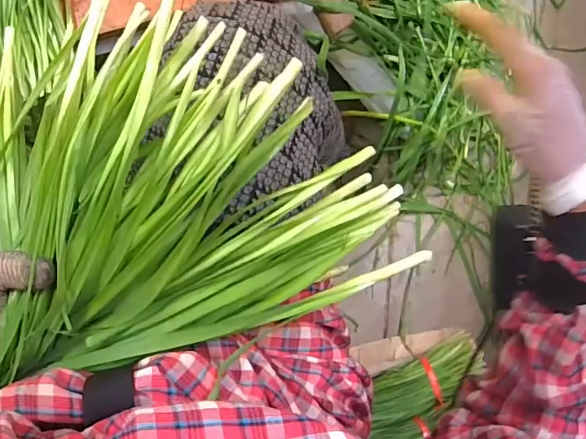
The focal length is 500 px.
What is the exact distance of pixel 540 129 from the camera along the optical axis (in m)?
0.285

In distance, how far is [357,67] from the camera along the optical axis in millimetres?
599

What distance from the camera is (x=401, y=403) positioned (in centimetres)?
82.6

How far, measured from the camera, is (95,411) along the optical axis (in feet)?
0.864

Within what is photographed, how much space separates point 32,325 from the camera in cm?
28.4
